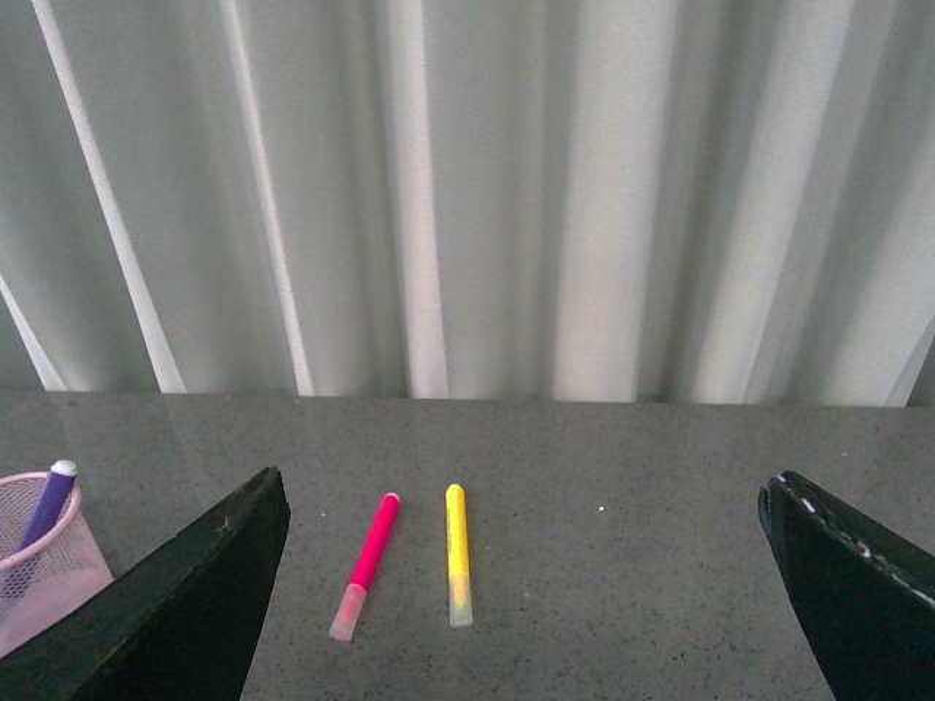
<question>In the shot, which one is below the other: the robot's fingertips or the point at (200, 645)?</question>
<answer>the point at (200, 645)</answer>
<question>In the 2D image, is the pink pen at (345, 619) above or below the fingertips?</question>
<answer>below</answer>
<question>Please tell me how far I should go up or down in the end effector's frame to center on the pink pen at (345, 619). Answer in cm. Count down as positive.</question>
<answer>28.6</answer>
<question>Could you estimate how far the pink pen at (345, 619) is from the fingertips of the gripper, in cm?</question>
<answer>34.9</answer>
